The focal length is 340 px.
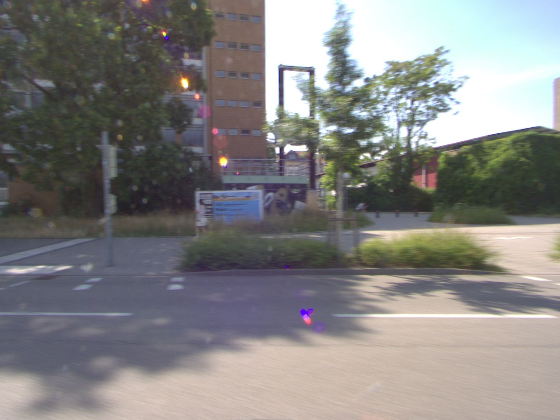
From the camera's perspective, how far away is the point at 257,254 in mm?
8079

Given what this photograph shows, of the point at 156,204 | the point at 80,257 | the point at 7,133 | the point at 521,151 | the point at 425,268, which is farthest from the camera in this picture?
the point at 521,151

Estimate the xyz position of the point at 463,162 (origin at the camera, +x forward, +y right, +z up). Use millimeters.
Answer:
(32042, 16428, 4056)

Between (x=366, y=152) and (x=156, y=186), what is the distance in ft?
63.4

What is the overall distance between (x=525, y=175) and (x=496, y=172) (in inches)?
90.0

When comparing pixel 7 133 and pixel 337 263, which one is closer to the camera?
pixel 337 263

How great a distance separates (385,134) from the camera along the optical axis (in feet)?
28.8

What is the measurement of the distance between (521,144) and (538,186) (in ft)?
10.6

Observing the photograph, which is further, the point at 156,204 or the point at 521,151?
the point at 521,151

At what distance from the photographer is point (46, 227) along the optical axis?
617 inches

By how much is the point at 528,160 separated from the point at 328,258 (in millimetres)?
25179

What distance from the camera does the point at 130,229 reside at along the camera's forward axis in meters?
15.6

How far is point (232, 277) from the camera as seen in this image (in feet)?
25.6

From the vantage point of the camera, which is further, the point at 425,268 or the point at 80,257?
the point at 80,257

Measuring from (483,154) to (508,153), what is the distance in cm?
276

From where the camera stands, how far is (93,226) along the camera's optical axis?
59.6 ft

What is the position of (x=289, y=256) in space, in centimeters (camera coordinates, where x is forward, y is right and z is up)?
(829, 22, -108)

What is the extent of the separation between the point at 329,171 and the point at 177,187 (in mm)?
27574

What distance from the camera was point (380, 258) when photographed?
27.2ft

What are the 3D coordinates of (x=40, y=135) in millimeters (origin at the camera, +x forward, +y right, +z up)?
(14970, -10852, 3253)

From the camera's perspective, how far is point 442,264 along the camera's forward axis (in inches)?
348

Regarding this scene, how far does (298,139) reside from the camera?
8.38 metres

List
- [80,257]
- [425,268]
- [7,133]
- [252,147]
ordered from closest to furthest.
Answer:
[425,268], [80,257], [7,133], [252,147]
